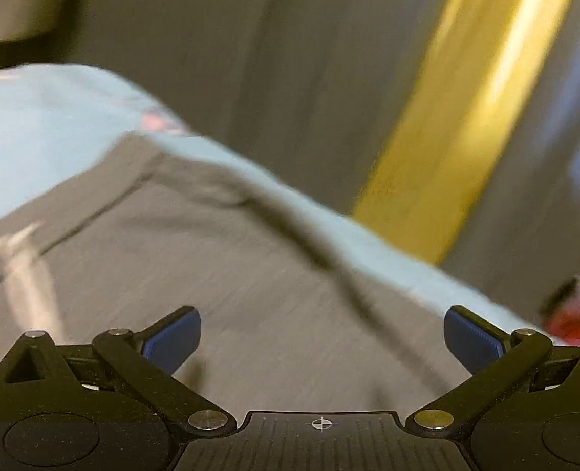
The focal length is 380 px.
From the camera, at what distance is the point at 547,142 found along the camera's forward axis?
0.83 meters

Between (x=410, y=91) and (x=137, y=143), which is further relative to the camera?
(x=410, y=91)

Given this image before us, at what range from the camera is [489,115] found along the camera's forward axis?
0.88 metres

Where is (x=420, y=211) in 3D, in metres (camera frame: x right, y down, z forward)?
(0.373, -0.069, 1.056)

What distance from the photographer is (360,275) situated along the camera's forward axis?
311 millimetres

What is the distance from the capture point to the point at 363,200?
111.8 centimetres

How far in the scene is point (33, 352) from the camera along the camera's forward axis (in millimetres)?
79

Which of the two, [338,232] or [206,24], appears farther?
[206,24]

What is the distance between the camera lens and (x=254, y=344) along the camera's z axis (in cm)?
22.0

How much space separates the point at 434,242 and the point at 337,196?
0.32 meters

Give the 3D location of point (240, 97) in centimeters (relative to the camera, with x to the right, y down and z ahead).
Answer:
(-15.4, -41.1, 109.4)

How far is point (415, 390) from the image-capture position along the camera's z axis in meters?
0.23

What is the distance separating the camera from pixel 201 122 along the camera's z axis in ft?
3.85

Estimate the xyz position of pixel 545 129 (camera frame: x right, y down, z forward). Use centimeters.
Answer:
(67.2, -27.8, 82.4)

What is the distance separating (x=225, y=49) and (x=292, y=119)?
305 mm

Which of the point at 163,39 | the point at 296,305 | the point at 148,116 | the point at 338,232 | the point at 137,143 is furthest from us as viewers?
the point at 163,39

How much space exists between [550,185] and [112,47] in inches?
60.37

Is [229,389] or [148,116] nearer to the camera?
[229,389]

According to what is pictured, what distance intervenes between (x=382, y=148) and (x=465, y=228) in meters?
0.33

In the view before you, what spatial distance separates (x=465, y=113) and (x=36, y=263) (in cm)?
99.4

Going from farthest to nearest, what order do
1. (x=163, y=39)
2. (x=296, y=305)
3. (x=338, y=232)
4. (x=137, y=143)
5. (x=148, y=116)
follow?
(x=163, y=39), (x=148, y=116), (x=338, y=232), (x=137, y=143), (x=296, y=305)

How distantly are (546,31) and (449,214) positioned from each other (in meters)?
0.59

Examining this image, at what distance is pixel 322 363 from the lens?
0.23 metres
